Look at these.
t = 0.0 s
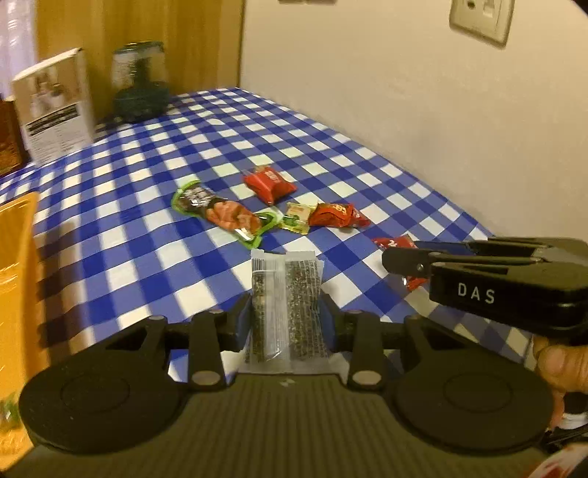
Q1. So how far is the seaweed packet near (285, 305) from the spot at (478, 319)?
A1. Around 20.8 cm

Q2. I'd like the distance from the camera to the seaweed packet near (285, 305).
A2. Around 14.9 cm

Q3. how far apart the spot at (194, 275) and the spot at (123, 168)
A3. Around 24.2 cm

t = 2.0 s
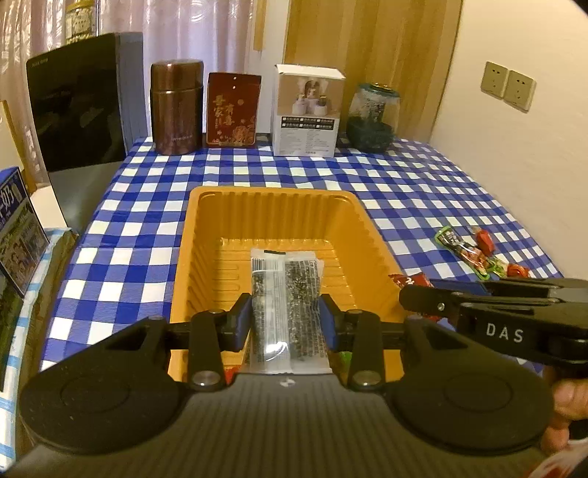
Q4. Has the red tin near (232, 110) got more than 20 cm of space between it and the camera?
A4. Yep

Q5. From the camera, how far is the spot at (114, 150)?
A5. Around 65.9 cm

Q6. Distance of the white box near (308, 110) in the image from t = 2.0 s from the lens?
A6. Around 51.6 cm

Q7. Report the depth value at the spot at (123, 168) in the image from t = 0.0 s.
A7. Around 35.0 cm

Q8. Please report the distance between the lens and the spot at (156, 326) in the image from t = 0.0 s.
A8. Around 8.4 cm

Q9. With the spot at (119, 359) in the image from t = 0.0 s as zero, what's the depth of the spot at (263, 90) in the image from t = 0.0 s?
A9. Around 56.1 cm

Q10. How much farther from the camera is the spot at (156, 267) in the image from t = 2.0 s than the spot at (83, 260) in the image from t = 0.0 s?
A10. 8.1 cm

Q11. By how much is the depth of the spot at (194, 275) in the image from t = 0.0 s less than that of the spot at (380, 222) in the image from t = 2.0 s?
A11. 20.0 cm

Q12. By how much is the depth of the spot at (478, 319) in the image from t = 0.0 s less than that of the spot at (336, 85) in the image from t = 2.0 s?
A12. 27.2 cm

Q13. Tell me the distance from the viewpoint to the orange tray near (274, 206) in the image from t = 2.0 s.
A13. Around 35.3 cm

